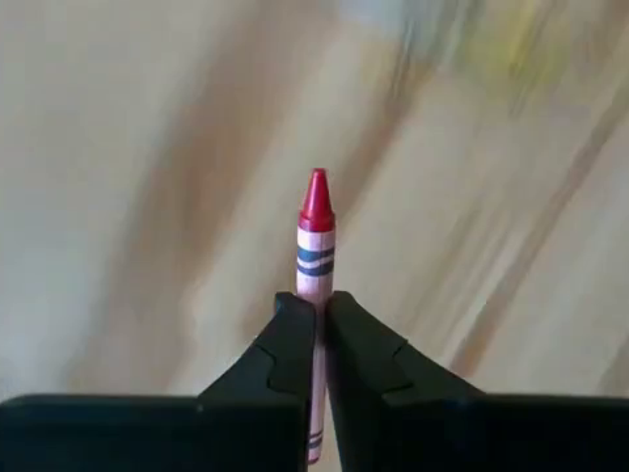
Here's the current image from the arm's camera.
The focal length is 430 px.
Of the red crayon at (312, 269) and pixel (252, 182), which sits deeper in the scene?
Pixel (252, 182).
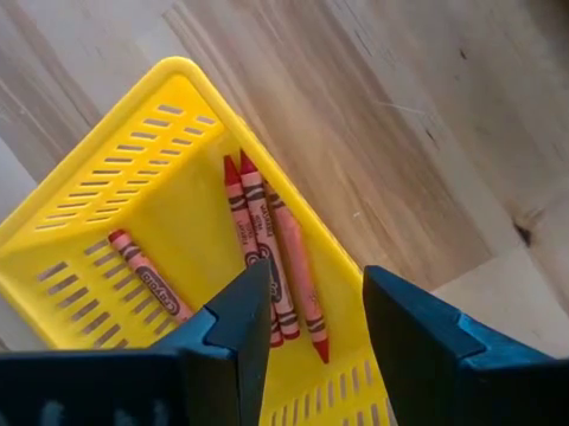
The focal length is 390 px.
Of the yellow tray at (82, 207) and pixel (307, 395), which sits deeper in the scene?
Pixel (307, 395).
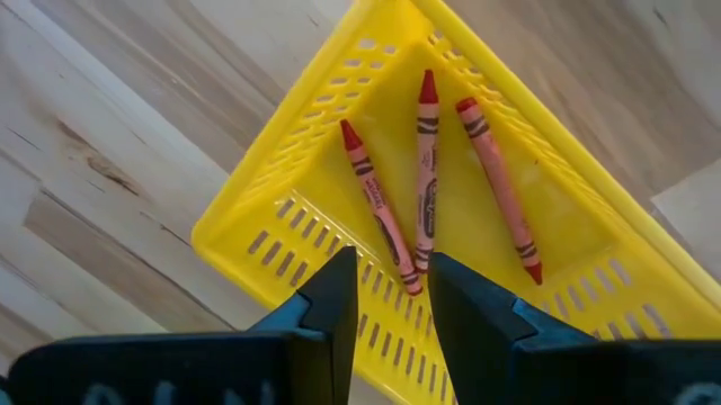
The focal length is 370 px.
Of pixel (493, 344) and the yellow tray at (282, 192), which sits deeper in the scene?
The yellow tray at (282, 192).
